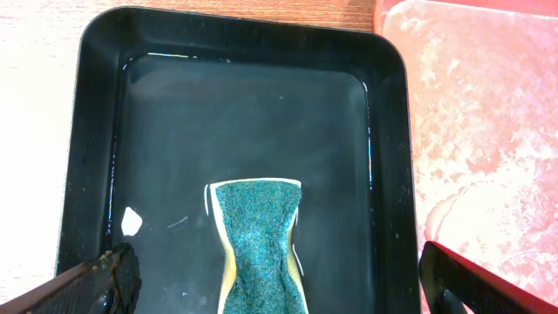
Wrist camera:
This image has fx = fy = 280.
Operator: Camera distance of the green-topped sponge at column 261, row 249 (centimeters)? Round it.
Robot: Looks like 16 cm.
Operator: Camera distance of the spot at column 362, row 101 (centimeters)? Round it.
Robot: Looks like 21 cm.
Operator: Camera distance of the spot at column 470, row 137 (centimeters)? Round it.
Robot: Looks like 22 cm.
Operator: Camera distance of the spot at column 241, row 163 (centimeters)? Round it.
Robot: Looks like 19 cm.
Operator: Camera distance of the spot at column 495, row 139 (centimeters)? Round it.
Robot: Looks like 23 cm.
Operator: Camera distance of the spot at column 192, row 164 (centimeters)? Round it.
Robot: Looks like 18 cm.
